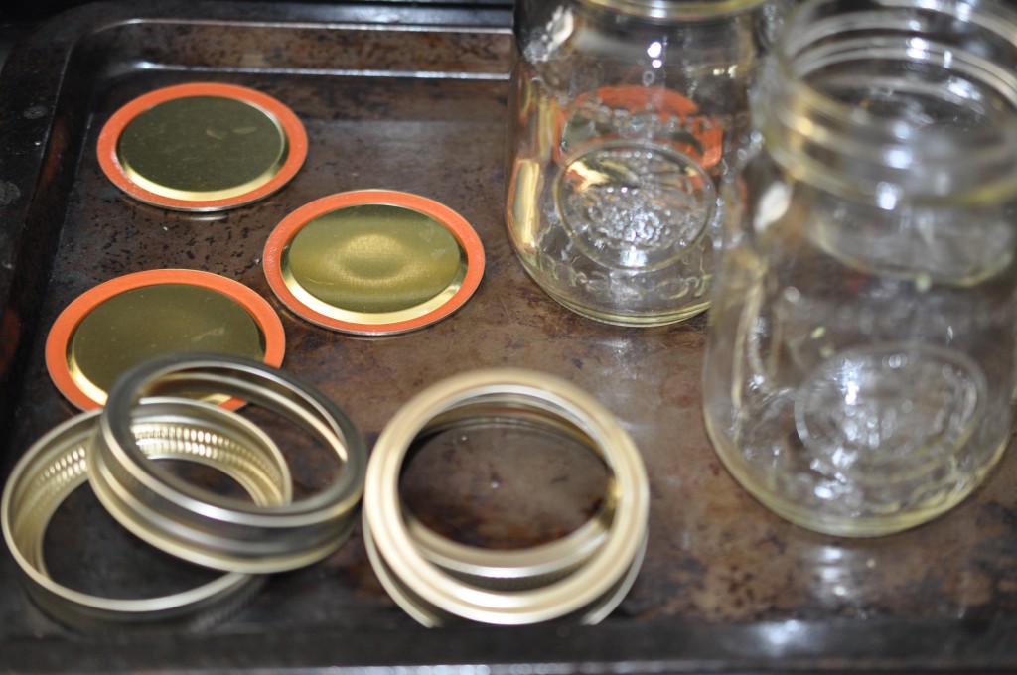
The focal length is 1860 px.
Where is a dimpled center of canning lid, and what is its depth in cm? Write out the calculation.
Position in the image: (374, 257)
Edge pixels: (287, 257), (464, 259)
Size in pixels = sqrt((464 - 287)^2 + (259 - 257)^2) = 177 px
Real size: about 5.3 cm
Distance = focal length * real size / size in pixels = 1860 * 5.3 / 177 = 55.7 cm
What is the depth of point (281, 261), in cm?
55.8
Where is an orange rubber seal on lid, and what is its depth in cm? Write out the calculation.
Position in the image: (172, 321)
Edge pixels: (46, 348), (271, 308)
Size in pixels = sqrt((271 - 46)^2 + (348 - 308)^2) = 229 px
Real size: about 6.6 cm
Distance = focal length * real size / size in pixels = 1860 * 6.6 / 229 = 53.6 cm
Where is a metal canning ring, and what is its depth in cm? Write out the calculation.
Position in the image: (477, 589)
Edge pixels: (363, 513), (648, 507)
Size in pixels = sqrt((648 - 363)^2 + (513 - 507)^2) = 285 px
Real size: about 7.2 cm
Distance = focal length * real size / size in pixels = 1860 * 7.2 / 285 = 47.0 cm
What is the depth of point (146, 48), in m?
0.62
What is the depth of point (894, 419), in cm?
51.4
